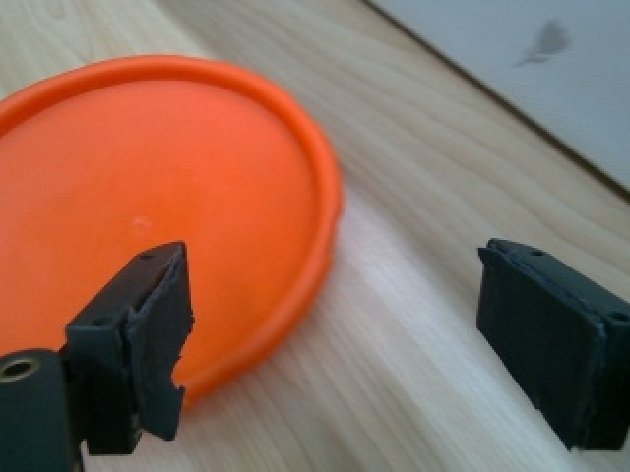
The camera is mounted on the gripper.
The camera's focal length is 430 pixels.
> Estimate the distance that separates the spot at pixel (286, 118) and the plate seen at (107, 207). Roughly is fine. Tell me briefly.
Straight-line distance, the spot at pixel (286, 118) to the plate seen at (107, 207): 8 cm.
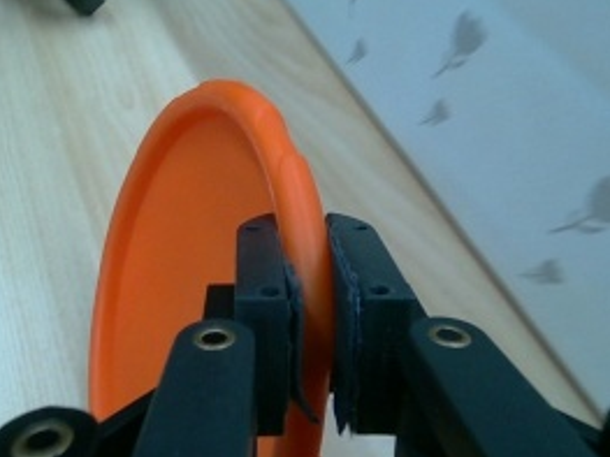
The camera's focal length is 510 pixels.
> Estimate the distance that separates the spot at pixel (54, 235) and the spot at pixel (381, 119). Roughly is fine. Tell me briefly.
Straight-line distance, the spot at pixel (54, 235) to the spot at pixel (381, 119): 20 cm.
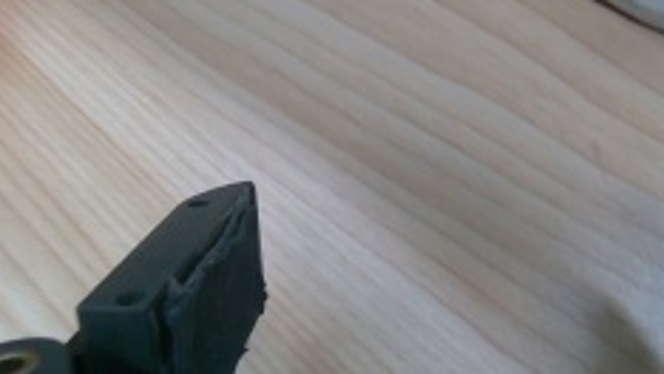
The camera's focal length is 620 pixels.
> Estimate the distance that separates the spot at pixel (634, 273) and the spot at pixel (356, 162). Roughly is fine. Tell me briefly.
Straight-line distance, the spot at pixel (634, 273) to the spot at pixel (356, 162): 6 cm.
